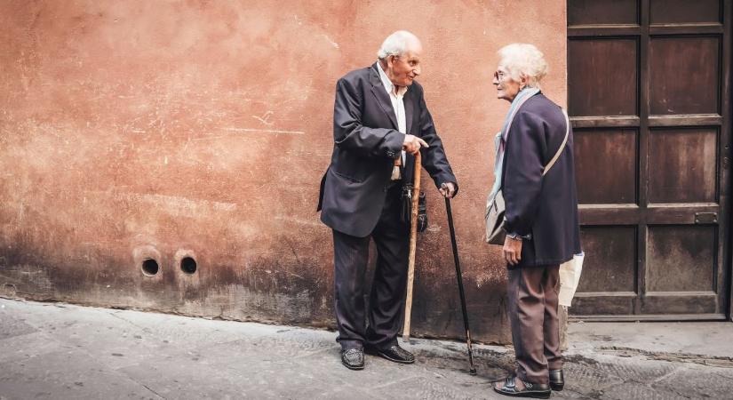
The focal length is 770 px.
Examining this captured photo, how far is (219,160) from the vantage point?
4895 mm

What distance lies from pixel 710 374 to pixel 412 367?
1694 mm

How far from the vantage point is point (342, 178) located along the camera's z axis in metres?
4.26

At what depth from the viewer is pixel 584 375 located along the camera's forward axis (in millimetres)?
4324

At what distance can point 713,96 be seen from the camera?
16.6ft

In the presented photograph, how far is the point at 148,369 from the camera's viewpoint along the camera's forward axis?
13.2ft

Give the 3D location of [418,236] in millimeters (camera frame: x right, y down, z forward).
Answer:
(325, 229, 4770)

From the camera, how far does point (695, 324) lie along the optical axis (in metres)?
5.14

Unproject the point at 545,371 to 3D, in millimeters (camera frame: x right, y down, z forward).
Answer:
(910, 872, 3916)

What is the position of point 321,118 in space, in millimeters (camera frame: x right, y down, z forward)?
(-281, -505, 4770)

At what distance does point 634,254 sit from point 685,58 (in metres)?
1.33

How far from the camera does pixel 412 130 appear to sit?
172 inches

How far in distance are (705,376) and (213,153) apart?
10.5ft

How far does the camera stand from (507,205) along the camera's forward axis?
12.4 ft

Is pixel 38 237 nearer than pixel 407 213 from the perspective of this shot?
No

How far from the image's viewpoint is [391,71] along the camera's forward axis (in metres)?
4.23

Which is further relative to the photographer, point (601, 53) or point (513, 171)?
point (601, 53)

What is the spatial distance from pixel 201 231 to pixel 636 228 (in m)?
2.86

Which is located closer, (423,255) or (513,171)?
(513,171)

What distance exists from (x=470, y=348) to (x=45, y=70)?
324cm

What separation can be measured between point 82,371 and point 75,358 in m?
0.21
